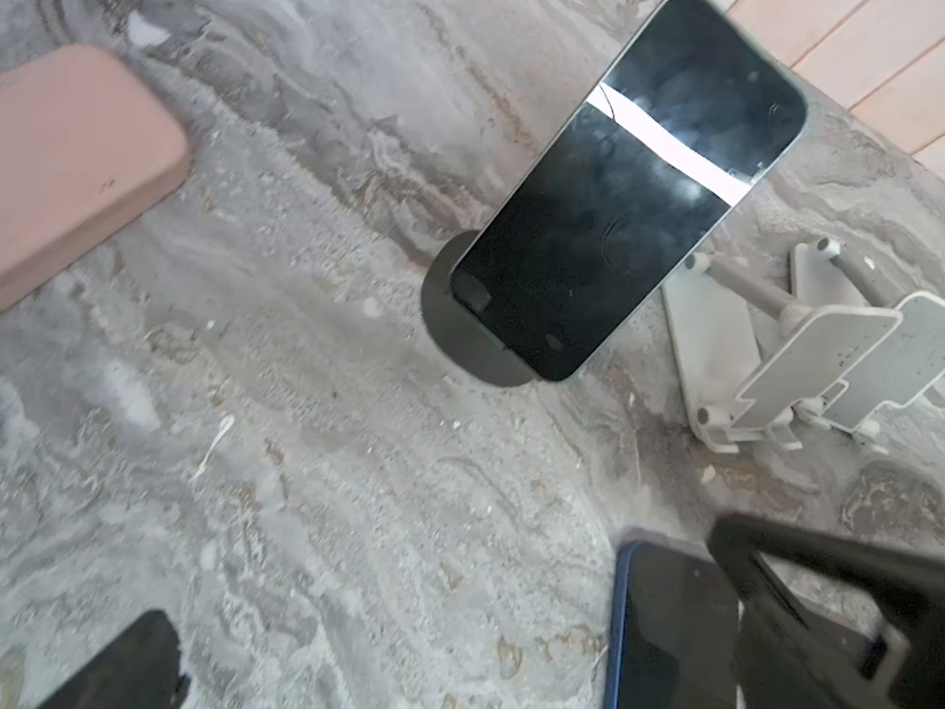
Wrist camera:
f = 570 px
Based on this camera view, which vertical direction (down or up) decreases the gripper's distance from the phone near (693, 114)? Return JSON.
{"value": "up"}

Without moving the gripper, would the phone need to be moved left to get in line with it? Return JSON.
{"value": true}

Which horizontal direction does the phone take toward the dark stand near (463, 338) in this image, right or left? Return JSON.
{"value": "left"}

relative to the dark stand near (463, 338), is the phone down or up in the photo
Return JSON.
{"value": "up"}

